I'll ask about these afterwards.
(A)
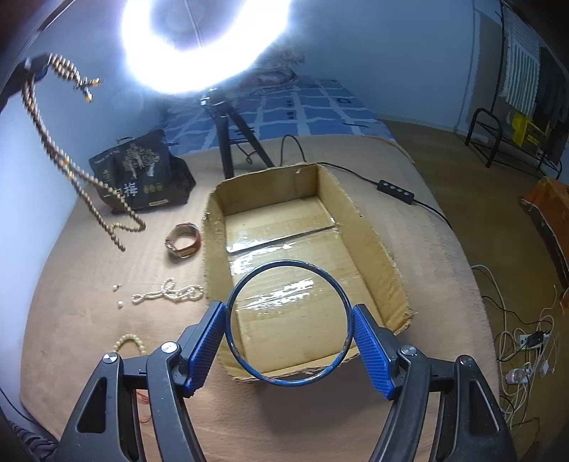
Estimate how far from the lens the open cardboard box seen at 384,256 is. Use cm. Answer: 20.7 centimetres, roughly.
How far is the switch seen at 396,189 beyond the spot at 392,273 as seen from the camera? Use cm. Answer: Depth difference is 14.2 centimetres.
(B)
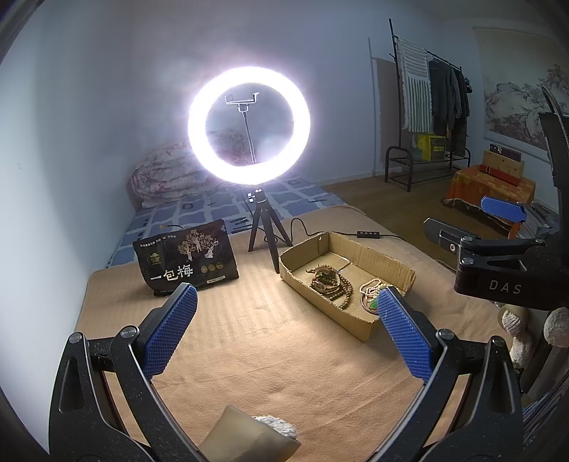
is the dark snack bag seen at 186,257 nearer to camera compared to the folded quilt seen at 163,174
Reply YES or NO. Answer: YES.
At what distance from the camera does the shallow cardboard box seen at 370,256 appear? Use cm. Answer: That's 47.0 centimetres.
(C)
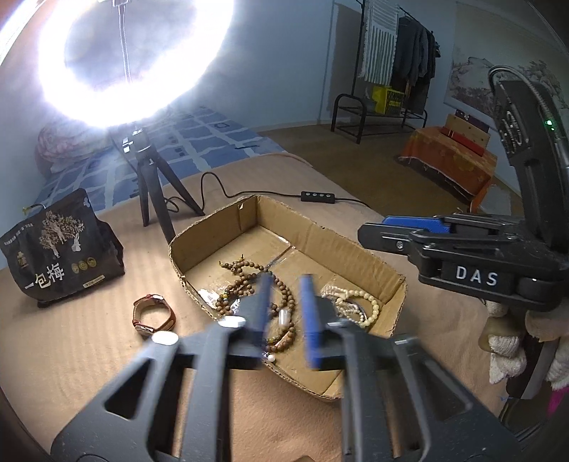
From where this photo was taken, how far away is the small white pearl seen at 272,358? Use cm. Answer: Depth: 20.2 centimetres.
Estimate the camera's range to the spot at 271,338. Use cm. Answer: The spot at 271,338 sits about 22.1 centimetres away.
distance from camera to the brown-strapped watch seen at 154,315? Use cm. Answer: It's about 23.3 centimetres away.
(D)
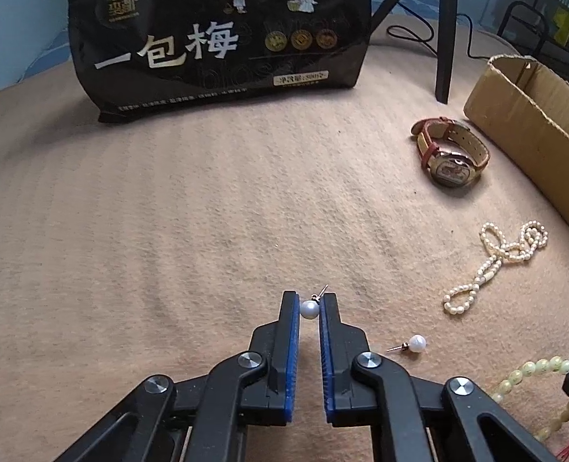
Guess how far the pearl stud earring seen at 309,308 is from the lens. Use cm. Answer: 13.2 centimetres, roughly.
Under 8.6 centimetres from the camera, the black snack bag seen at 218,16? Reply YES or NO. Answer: NO.
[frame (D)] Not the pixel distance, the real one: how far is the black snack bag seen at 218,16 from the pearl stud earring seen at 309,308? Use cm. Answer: Around 20.5 centimetres, point to point.
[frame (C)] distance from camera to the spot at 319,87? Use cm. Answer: Around 174.6 centimetres.
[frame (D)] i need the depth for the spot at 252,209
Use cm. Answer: Depth: 17.0 centimetres.
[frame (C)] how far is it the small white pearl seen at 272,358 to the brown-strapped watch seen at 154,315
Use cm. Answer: roughly 16.3 centimetres
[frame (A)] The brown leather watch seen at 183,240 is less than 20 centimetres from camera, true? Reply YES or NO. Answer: NO.
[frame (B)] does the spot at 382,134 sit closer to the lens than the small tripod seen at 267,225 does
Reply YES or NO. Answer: NO.
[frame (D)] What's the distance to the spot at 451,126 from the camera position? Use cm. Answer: Its depth is about 19.9 centimetres.
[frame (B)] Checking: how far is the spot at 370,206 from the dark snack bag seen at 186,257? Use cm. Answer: Close to 142.7 centimetres.
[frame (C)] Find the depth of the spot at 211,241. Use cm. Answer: Depth: 30.5 centimetres.
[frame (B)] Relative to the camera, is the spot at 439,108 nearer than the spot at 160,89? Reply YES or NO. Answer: NO.
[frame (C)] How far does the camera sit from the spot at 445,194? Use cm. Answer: Looks like 120.0 centimetres.
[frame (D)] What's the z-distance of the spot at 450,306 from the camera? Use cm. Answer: The camera is 13.8 centimetres from the spot at 450,306.
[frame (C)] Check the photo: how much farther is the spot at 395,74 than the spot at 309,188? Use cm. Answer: The spot at 395,74 sits 114.8 centimetres further back.
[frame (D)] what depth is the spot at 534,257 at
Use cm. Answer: Its depth is about 15.6 centimetres.
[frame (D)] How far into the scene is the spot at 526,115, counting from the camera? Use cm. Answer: It's about 16.4 centimetres away.
